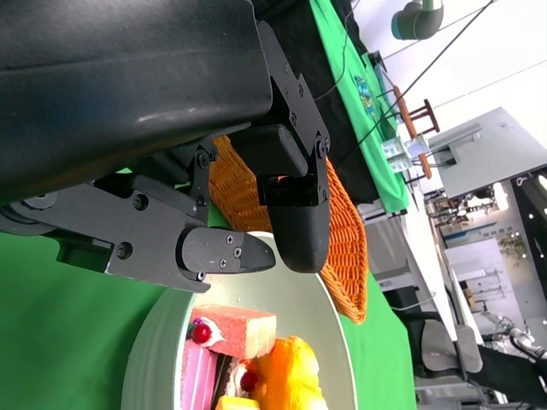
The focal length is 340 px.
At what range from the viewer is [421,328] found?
1.78 meters

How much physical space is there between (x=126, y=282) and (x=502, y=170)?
4.372 ft

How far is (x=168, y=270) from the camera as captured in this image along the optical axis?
0.11 m

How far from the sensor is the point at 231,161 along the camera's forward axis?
0.32m

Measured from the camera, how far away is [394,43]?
5.973 feet

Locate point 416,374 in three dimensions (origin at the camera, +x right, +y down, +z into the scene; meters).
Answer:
(0.724, 0.891, 1.749)

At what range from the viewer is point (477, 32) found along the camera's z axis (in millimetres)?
1666

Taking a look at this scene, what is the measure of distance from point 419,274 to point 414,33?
972 millimetres

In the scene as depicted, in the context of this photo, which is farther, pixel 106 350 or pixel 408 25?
pixel 408 25

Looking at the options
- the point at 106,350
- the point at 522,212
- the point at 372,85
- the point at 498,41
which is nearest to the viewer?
the point at 106,350

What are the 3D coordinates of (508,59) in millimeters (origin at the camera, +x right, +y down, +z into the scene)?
(1180, -756, 1696)

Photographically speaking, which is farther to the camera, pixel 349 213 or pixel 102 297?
pixel 349 213

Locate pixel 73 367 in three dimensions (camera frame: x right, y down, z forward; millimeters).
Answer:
(-127, 100, 204)

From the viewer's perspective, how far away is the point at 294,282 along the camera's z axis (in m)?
0.34

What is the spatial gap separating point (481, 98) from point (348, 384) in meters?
1.99

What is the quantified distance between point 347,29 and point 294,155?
1116mm

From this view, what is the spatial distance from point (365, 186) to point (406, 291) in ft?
2.02

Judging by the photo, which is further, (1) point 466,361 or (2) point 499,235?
(2) point 499,235

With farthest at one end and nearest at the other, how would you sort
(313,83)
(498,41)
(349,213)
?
(498,41) → (313,83) → (349,213)

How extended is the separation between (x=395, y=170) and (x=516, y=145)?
1.952ft

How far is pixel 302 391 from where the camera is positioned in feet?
0.79

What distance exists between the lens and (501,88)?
1.78 meters

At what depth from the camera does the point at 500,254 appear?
4.88m
